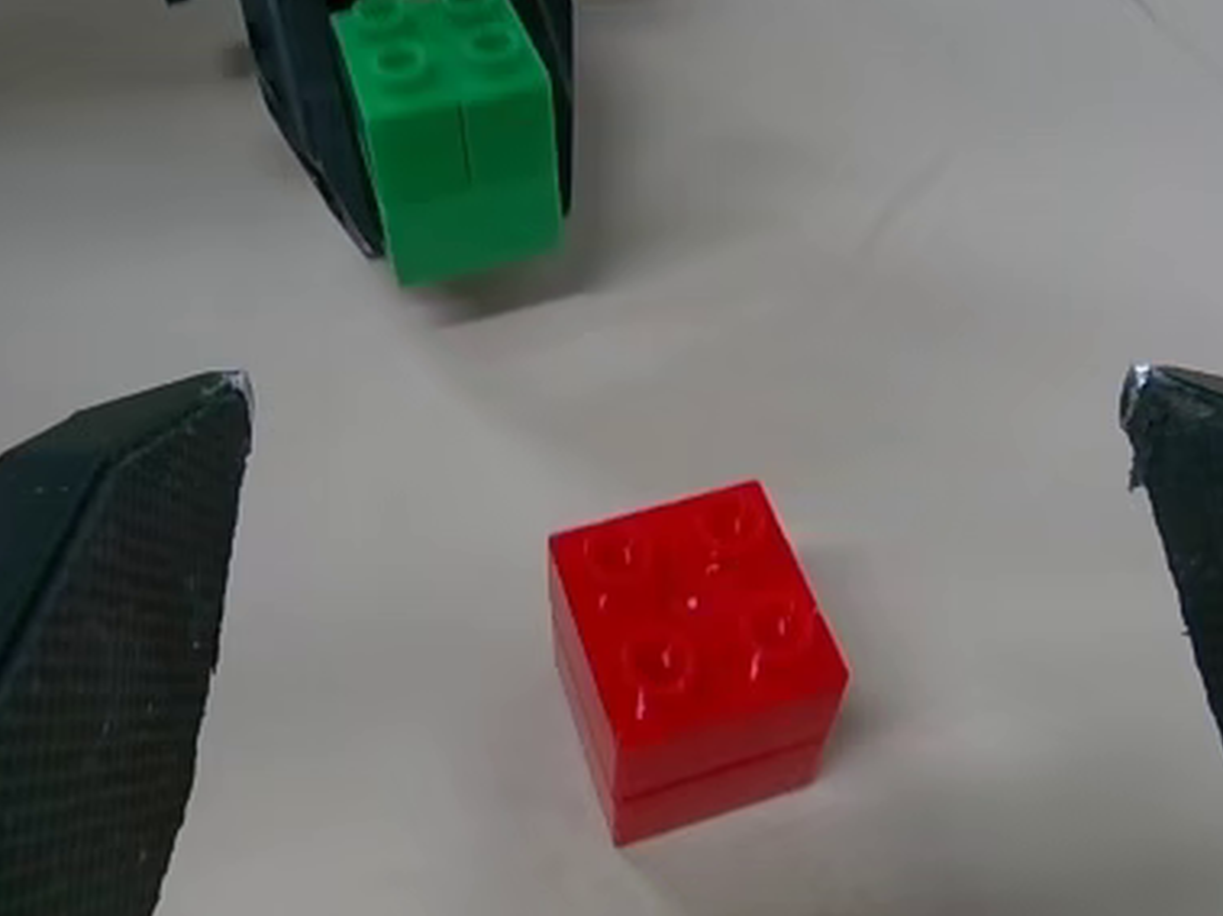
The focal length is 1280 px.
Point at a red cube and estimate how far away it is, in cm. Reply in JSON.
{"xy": [701, 669], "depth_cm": 15.9}
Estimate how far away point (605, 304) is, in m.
0.241
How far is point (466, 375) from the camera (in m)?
0.230
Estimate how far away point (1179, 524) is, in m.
0.093
